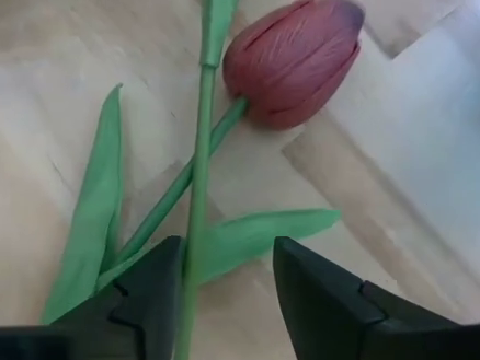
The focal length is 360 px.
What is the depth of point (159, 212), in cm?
11.6
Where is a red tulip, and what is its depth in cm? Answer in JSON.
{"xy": [289, 56], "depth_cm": 10.5}
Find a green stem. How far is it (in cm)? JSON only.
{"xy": [233, 114], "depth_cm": 11.9}
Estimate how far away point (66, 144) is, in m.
0.126
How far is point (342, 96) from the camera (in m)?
0.132
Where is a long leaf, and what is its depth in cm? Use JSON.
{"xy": [98, 207], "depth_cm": 11.8}
